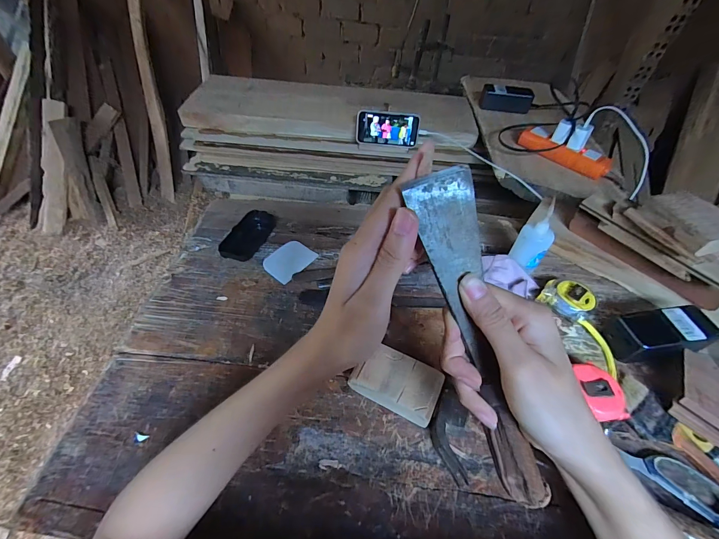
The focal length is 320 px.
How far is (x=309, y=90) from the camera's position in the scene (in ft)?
3.091

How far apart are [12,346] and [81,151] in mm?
988

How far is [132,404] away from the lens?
1.243 feet

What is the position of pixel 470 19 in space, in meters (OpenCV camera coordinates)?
(0.541, -1.219, 1.578)

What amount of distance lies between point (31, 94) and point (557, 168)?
234.8 centimetres

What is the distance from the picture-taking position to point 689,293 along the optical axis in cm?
47.5

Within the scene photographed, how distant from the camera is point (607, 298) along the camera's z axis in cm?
52.6

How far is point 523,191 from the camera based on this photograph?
70.7cm

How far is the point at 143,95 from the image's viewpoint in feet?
5.714

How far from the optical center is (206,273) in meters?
0.511

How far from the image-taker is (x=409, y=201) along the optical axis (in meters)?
0.194

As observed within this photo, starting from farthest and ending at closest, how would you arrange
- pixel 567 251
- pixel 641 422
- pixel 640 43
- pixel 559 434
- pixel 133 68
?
pixel 133 68 → pixel 640 43 → pixel 567 251 → pixel 641 422 → pixel 559 434

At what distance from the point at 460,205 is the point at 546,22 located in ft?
6.325

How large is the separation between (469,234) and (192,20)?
216.6 cm

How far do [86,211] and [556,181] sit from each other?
2105 millimetres

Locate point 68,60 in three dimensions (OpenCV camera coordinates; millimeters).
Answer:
(-1468, -1058, 1637)

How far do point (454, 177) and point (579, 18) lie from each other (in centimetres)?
192.0

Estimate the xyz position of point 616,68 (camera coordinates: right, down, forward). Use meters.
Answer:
(1.264, -0.989, 1.595)

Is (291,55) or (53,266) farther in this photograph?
(291,55)

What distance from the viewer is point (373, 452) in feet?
1.198

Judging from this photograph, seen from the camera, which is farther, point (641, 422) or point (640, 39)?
point (640, 39)

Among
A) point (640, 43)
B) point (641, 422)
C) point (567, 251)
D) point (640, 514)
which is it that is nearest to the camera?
point (640, 514)

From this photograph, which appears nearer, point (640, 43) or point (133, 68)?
point (640, 43)
